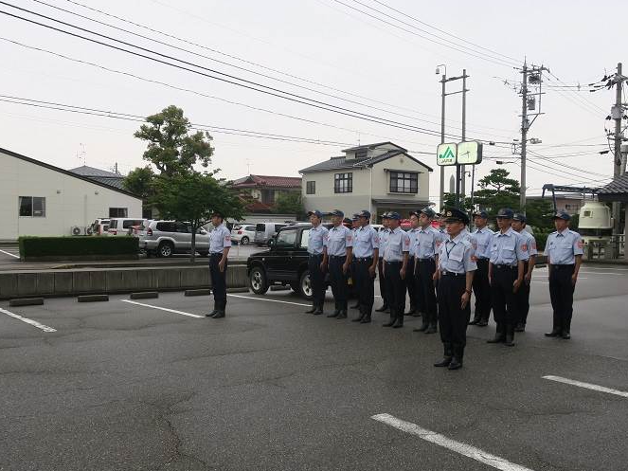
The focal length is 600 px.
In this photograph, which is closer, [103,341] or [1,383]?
[1,383]

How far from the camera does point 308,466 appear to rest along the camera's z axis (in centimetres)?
389

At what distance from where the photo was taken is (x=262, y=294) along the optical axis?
14.4 meters

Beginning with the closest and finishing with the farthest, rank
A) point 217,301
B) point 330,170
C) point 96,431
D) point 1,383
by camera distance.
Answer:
point 96,431 < point 1,383 < point 217,301 < point 330,170

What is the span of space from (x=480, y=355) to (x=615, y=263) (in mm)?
22172

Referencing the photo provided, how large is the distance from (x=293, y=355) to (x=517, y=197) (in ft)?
114

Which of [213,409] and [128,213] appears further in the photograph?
[128,213]

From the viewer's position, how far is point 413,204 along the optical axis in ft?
168

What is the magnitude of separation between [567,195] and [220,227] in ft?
145

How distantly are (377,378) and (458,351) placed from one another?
109 cm

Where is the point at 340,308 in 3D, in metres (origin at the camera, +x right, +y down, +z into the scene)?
(0.47, 1.29, 10.54)

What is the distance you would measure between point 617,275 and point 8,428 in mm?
20740

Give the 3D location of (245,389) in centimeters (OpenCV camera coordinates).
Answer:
(-66, 150, 575)

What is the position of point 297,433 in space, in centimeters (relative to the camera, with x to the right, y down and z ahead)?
(-12, 151, 453)

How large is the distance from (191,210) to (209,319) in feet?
53.8

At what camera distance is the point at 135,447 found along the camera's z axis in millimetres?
4185

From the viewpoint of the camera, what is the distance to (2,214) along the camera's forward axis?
115ft

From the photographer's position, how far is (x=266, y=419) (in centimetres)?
486

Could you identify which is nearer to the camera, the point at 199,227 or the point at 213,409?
the point at 213,409

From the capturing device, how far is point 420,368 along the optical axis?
6750mm

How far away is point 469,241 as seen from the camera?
6.86 meters

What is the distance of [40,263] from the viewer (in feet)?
76.6

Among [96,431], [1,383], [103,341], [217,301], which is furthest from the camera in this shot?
[217,301]
